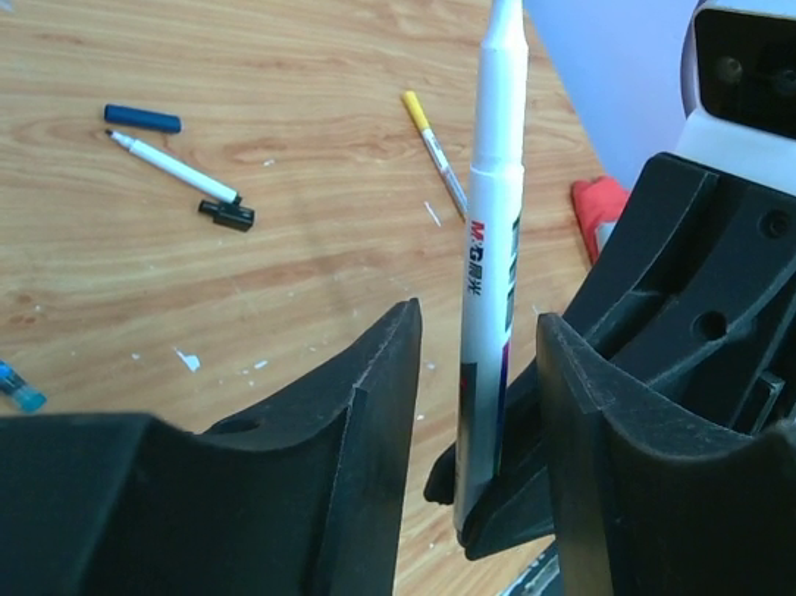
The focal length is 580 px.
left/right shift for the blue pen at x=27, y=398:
0.210 metres to the left
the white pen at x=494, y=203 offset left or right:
0.004 metres to the right
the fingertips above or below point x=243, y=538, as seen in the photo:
above
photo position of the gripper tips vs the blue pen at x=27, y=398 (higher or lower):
higher
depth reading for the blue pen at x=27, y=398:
0.263 metres
